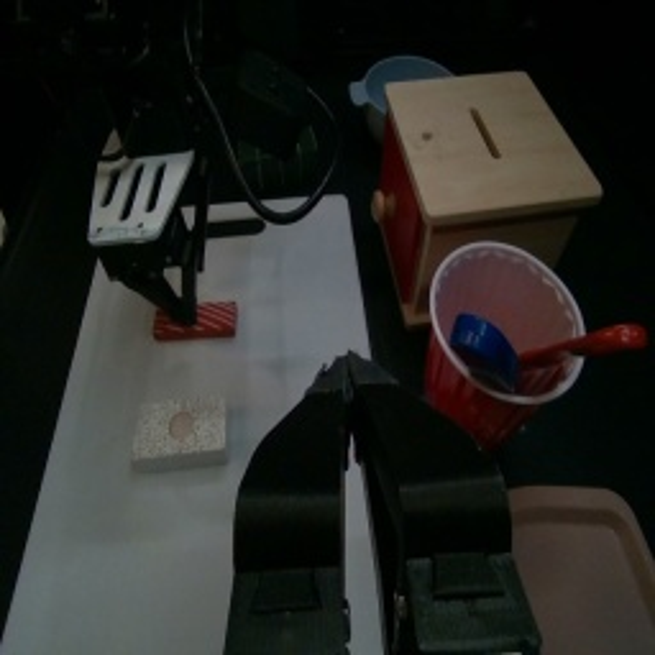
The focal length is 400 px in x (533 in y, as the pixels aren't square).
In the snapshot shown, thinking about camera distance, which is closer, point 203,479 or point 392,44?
point 203,479

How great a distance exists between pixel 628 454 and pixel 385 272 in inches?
9.81

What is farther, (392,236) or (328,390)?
(392,236)

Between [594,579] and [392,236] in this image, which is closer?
[594,579]

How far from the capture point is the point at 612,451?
1.112ft

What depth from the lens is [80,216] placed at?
0.470 metres

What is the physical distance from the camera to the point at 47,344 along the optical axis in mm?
379

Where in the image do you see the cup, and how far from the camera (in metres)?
(466, 402), 0.259 metres

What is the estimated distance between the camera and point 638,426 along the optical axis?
351 millimetres

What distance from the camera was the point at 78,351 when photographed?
0.374 meters

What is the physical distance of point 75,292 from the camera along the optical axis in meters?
0.411

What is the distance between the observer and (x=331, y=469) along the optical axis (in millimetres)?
80

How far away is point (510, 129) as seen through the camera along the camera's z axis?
35.2 cm

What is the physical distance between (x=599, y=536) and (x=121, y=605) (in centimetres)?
34.8

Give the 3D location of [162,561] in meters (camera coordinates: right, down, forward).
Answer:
(-0.120, 0.127, 0.287)

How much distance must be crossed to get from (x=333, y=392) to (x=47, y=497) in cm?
30.7

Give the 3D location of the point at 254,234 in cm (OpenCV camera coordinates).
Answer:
(-8.4, -7.7, 45.3)

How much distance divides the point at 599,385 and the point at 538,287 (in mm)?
155
